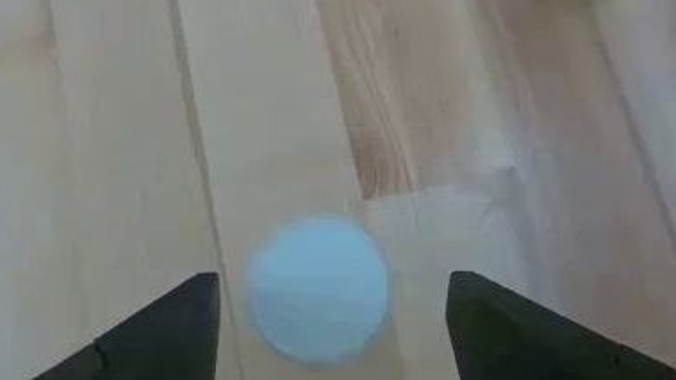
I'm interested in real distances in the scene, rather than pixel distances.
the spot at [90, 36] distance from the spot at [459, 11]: 0.120 m
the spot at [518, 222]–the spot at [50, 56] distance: 0.157 m
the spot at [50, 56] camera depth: 0.186 m
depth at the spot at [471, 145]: 0.173 m
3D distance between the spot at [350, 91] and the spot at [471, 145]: 0.039 m
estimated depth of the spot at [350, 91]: 0.178 m
